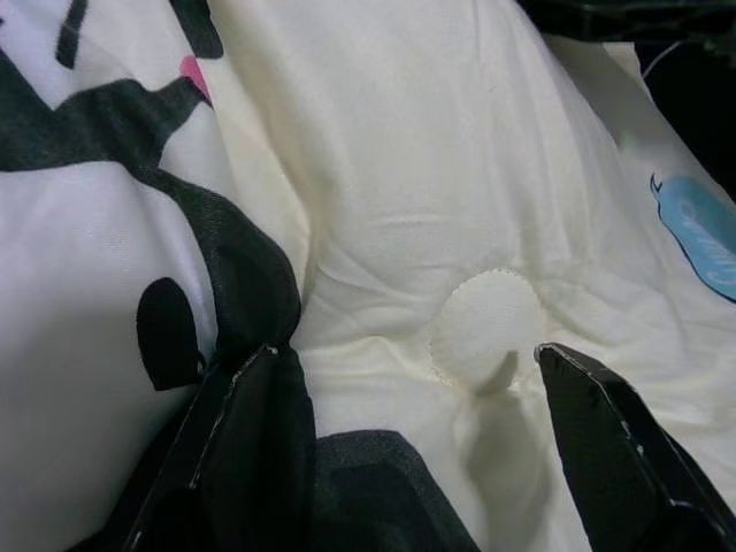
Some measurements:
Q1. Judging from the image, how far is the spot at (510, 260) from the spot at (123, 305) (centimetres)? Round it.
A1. 10 centimetres

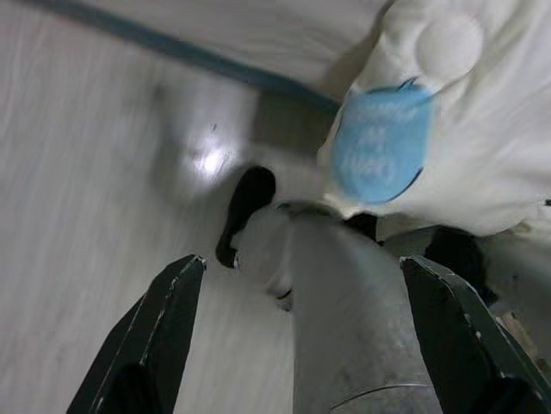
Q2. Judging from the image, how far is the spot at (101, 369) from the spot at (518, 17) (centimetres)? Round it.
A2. 25 centimetres

